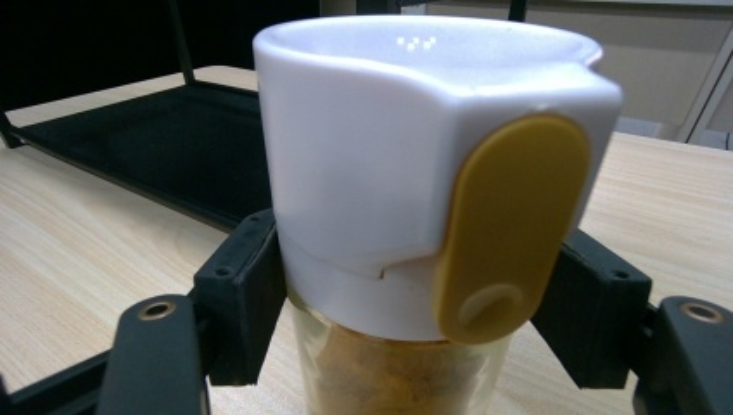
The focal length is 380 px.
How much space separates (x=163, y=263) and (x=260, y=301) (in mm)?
199

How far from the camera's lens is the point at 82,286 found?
0.732ft

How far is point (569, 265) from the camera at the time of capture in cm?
7.7

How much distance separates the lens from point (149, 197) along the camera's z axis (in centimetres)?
30.3

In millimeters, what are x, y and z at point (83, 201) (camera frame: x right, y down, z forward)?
(-230, -5, 304)

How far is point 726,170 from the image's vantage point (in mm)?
369

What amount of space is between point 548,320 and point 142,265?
0.790 feet

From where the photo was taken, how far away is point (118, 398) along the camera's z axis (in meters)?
0.048

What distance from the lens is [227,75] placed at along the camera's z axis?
2.164 ft

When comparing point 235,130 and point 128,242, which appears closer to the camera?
point 128,242

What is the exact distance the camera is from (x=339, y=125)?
0.054 metres

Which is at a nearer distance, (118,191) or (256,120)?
(118,191)

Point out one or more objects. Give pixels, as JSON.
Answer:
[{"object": "spice jar", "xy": [433, 173]}]

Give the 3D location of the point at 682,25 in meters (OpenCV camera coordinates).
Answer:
(0.852, -0.493, 1.009)

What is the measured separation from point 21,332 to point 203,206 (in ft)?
0.395

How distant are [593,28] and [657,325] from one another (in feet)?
4.438

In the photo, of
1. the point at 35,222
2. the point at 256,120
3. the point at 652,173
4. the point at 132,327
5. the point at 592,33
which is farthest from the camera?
the point at 592,33

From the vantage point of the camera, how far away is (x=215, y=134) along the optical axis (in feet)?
1.336
